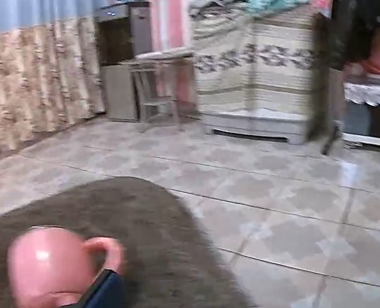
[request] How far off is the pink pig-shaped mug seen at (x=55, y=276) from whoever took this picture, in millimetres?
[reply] 223 millimetres
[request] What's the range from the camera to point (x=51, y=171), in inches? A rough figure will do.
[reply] 76 inches
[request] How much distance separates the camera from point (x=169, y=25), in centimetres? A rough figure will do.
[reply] 264 centimetres
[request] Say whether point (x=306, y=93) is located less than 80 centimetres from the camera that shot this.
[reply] no
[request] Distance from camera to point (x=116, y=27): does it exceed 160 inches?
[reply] no
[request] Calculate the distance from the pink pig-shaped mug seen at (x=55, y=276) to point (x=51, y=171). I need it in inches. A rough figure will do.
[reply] 74 inches
